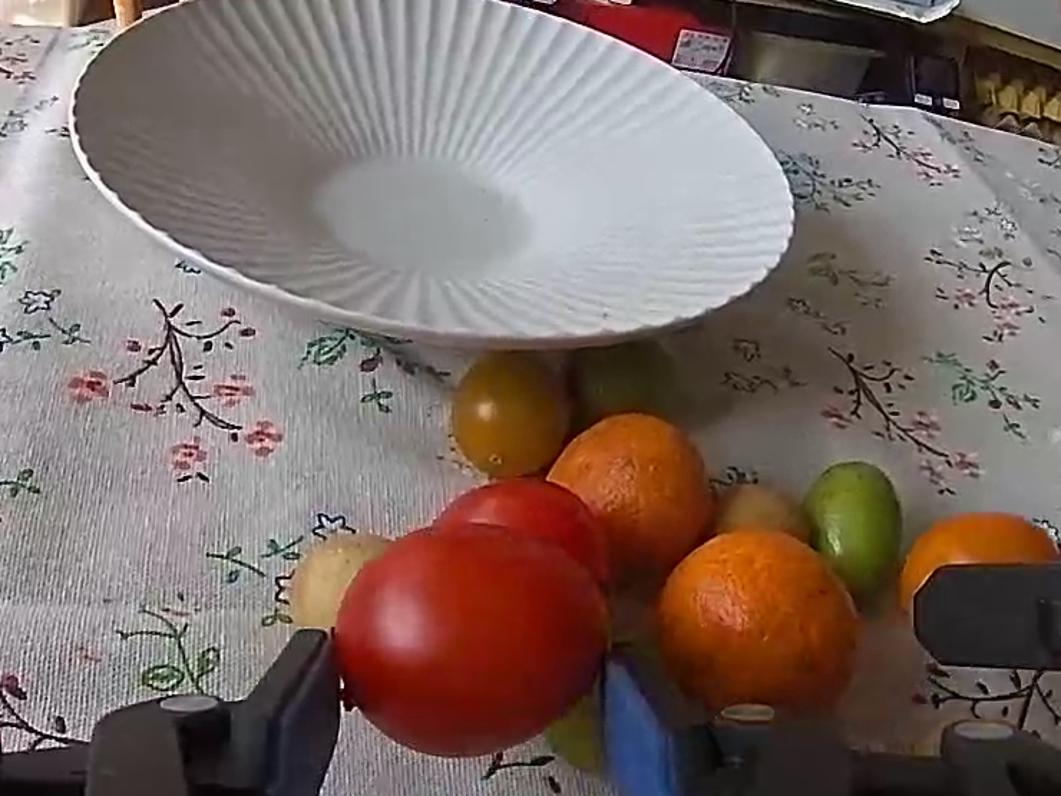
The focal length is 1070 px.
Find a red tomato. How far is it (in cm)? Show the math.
Position in the image: (472, 643)
Edges: (437, 757), (499, 530)
Span in the image = √((499 − 437)² + (757 − 530)²) = 235 px
True span ≈ 3.3 cm
Distance from the camera = focal length × true span ÷ span in the image = 1070 × 3.3 ÷ 235 = 15.0 cm
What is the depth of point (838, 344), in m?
0.320
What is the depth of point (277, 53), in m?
0.341
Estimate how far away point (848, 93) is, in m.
1.352
